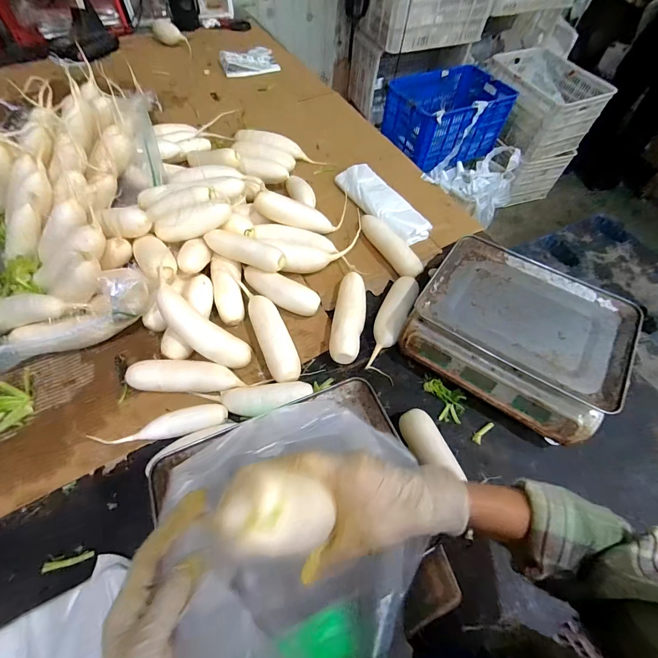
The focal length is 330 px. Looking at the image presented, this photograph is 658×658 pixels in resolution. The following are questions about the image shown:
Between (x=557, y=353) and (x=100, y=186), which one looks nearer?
(x=557, y=353)

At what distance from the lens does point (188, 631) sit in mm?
242

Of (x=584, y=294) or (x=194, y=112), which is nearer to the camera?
(x=584, y=294)

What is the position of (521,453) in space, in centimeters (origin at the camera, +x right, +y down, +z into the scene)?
(32.6, 20.9, 57.2)

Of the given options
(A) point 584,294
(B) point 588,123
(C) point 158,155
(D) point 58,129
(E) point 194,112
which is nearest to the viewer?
(A) point 584,294

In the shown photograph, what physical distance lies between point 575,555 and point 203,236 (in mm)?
704

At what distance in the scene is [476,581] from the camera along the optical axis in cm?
47.6

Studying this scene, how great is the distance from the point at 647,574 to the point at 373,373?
41.4cm

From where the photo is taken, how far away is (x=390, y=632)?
1.034ft

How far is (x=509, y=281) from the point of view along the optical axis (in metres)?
0.620

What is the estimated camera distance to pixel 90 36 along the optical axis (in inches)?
41.70

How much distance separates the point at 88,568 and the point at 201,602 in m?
0.346

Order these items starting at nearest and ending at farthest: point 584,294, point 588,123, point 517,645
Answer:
point 517,645 → point 584,294 → point 588,123

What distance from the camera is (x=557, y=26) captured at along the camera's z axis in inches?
61.92

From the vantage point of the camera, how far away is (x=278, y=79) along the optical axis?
3.712 feet

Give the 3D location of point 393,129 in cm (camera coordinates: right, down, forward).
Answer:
(32.1, -99.8, 165.0)

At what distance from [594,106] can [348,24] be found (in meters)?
1.193

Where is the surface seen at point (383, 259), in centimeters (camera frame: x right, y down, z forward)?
(12.5, -15.9, 75.9)

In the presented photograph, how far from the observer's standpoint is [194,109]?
1.003 m

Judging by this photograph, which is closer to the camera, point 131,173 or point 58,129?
point 58,129

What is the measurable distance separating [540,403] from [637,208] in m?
2.181

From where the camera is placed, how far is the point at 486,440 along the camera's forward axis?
579 millimetres

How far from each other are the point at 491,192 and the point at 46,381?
190.1 centimetres
